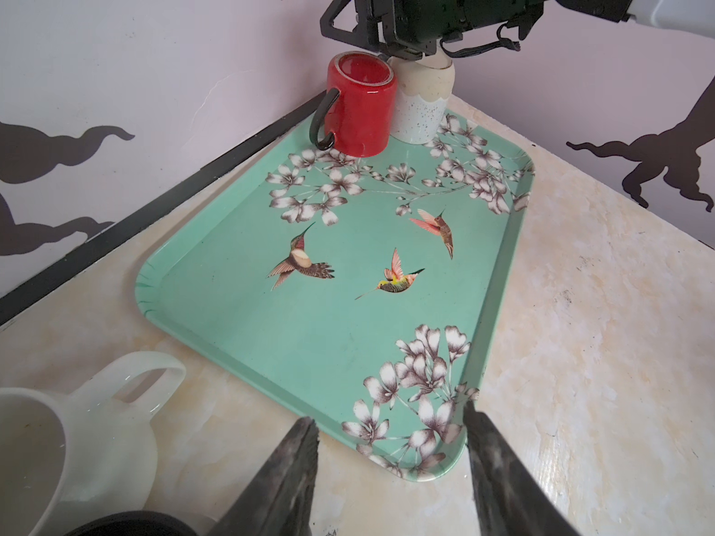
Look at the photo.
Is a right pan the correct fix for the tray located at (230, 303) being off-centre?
no
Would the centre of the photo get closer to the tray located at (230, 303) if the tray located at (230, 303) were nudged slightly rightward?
yes
